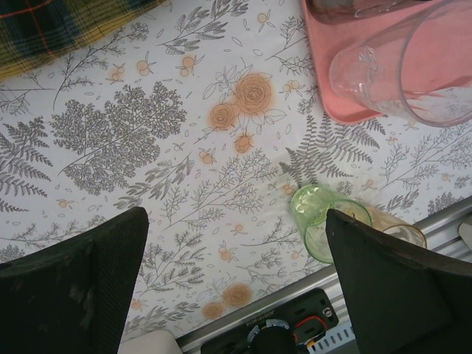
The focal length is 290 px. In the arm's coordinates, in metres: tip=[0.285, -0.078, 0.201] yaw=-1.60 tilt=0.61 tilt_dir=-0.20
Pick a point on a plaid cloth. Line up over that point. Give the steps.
Plaid cloth: pixel (40, 29)
Going straight down, the gripper lands at: (218, 149)
Gap right in the picture ≈ -0.161 m
Gap up in the picture ≈ 0.120 m
Picture right, in the arm's axes = (cos(yaw), sin(yaw)) = (cos(-1.60), sin(-1.60)) = (-0.029, -1.000)
Picture up, in the arm's axes = (-sin(yaw), cos(yaw)) = (1.000, -0.029)
Move = gap right × picture right + gap up × picture up = -0.161 × (-0.029, -1.000) + 0.120 × (1.000, -0.029) = (0.125, 0.158) m
New position = tip + move = (0.285, -0.078) + (0.125, 0.158) = (0.410, 0.080) m
Distance to move = √(0.125² + 0.158²) = 0.201 m
Lined up before the move (within 0.02 m)? 0.201 ≥ 0.02, so no
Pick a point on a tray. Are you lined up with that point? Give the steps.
Tray: pixel (328, 40)
Going straight down, the gripper lands at: (218, 149)
Gap right in the picture ≈ 0.121 m
Gap up in the picture ≈ 0.118 m
Picture right, in the arm's axes = (cos(yaw), sin(yaw)) = (cos(-1.60), sin(-1.60)) = (-0.029, -1.000)
Picture up, in the arm's axes = (-sin(yaw), cos(yaw)) = (1.000, -0.029)
Move = gap right × picture right + gap up × picture up = 0.121 × (-0.029, -1.000) + 0.118 × (1.000, -0.029) = (0.114, -0.124) m
New position = tip + move = (0.285, -0.078) + (0.114, -0.124) = (0.399, -0.202) m
Distance to move = √(0.114² + (-0.124)²) = 0.168 m
Lined up (within 0.02 m)? 0.168 ≥ 0.02, so no
